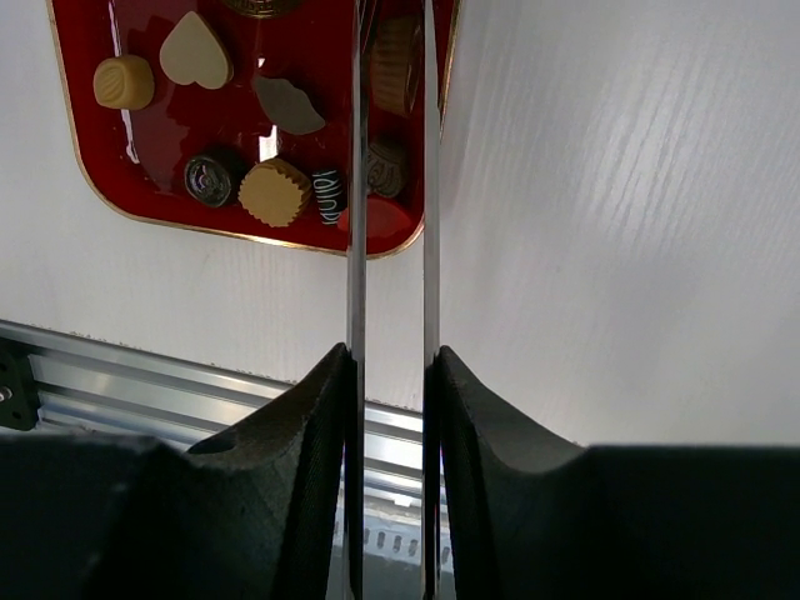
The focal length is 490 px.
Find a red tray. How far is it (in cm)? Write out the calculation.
Pixel: (134, 153)
Endpoints: (73, 126), (349, 126)
Size in pixels = 349 − 73 = 276 px
True size ≈ 12.5 cm
Depth = focal length × true size ÷ size in pixels = 490 × 12.5 ÷ 276 = 22.2 cm
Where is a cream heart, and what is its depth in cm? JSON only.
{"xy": [193, 56], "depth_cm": 20.1}
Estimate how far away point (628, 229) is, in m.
0.217
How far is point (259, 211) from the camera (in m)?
0.221
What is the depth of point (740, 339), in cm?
23.0
